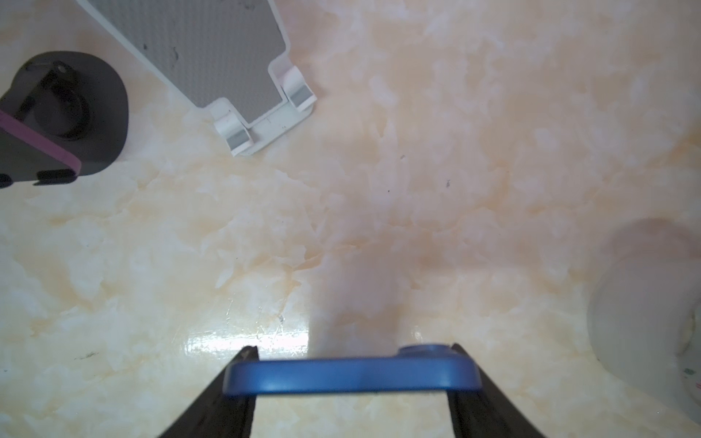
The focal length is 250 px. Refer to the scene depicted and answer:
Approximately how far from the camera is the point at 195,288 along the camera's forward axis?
178 millimetres

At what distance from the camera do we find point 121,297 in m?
0.18

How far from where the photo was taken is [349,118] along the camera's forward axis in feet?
0.60

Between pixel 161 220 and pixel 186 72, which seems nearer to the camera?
pixel 186 72

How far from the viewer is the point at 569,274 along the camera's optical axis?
18.9 cm

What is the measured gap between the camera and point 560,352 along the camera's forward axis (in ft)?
0.62

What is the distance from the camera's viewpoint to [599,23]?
0.620 feet

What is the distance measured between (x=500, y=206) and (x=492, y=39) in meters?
0.12

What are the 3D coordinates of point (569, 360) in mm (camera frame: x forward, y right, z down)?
(190, 172, 102)

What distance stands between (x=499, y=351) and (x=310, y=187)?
185 mm

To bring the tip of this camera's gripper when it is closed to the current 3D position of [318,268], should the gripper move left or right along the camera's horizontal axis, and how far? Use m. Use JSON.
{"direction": "left", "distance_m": 0.022}

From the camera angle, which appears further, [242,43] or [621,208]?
[621,208]

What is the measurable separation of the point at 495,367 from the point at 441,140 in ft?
0.55

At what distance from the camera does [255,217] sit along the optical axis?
0.18 m

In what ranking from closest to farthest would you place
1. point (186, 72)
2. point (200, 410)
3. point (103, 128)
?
point (200, 410), point (186, 72), point (103, 128)

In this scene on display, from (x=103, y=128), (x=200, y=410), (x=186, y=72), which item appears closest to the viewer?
(x=200, y=410)

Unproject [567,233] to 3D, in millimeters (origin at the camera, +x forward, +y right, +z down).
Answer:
(189, 170, 9)

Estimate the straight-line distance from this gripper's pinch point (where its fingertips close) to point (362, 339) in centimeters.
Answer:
9.4

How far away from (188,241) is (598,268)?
1.021ft

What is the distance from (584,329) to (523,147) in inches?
5.50

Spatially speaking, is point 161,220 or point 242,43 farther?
point 161,220

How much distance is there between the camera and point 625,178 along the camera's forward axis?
0.19 meters

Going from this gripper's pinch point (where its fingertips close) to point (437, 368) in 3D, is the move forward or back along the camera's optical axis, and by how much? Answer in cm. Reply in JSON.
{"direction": "back", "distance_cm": 3.1}

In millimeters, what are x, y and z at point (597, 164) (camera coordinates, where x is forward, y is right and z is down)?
(190, 193, -41)

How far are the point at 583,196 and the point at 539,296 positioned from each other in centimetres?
8.0

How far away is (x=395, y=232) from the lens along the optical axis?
18.5cm

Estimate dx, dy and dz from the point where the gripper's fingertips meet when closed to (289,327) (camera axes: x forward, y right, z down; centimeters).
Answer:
(8.5, -4.4, 2.3)
